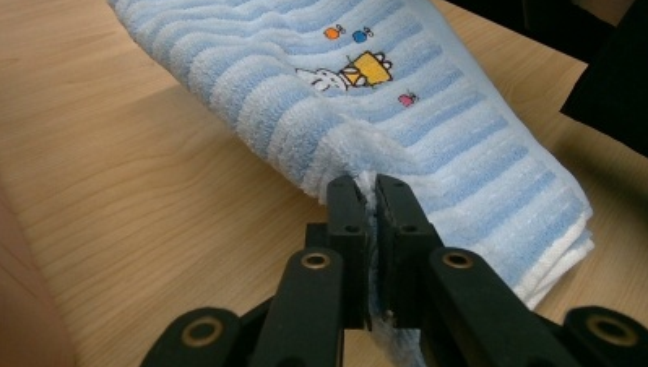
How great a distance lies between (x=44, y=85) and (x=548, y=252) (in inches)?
12.95

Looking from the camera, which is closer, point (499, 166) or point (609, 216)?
point (499, 166)

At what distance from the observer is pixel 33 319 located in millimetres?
116

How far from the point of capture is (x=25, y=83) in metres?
0.249

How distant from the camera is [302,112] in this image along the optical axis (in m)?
0.131

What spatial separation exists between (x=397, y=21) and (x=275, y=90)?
0.116 m

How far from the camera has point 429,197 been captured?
0.162 metres

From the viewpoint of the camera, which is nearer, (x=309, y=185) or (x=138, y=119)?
(x=309, y=185)

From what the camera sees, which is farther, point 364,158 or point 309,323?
point 364,158

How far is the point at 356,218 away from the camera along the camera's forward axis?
0.086m

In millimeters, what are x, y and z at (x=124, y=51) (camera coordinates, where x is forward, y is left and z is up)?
(283, 160, 106)

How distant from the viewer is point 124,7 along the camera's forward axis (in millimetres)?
178

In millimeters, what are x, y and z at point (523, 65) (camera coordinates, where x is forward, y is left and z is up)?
(316, -181, 107)

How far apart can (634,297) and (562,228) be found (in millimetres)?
61

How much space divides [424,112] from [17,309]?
183 millimetres

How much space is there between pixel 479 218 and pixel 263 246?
107 millimetres

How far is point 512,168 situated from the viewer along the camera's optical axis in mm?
177

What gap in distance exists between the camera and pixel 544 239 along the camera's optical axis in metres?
0.163

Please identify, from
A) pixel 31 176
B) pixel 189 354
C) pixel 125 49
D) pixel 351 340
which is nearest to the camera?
pixel 189 354

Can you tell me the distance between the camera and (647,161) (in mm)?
246

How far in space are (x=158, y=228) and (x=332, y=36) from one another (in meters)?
0.144

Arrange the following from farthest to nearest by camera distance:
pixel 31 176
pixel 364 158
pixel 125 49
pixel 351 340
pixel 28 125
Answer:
pixel 125 49
pixel 28 125
pixel 31 176
pixel 351 340
pixel 364 158

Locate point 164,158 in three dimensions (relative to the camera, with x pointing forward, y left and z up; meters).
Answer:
(0.214, 0.096, 0.015)
